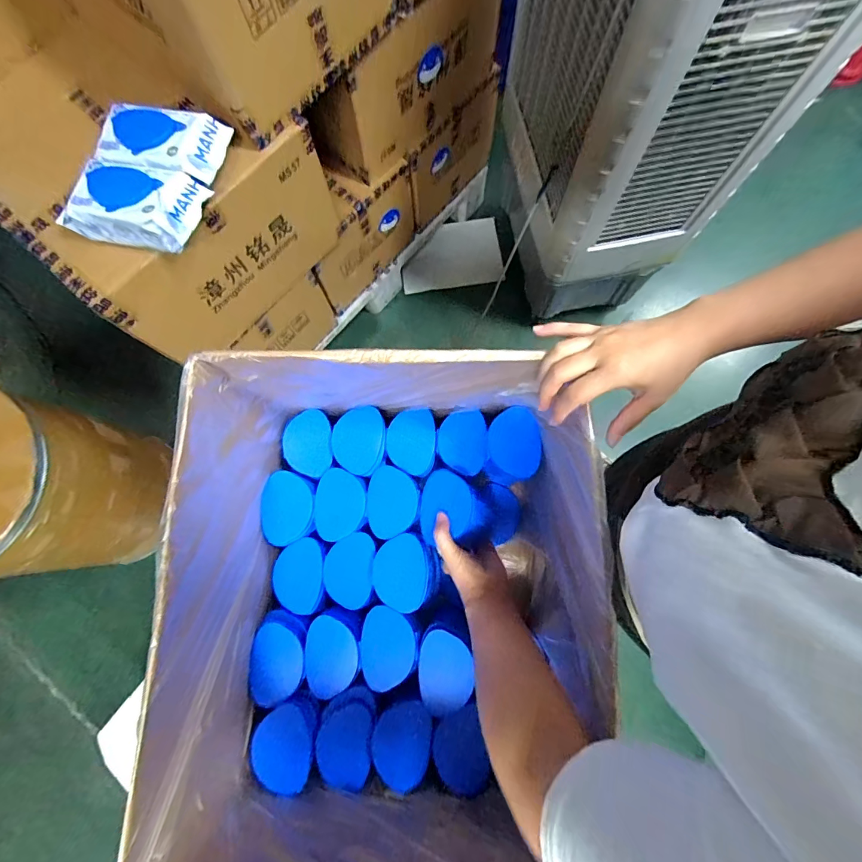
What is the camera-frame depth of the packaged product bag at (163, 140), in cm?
65.7
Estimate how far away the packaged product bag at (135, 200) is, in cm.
64.0
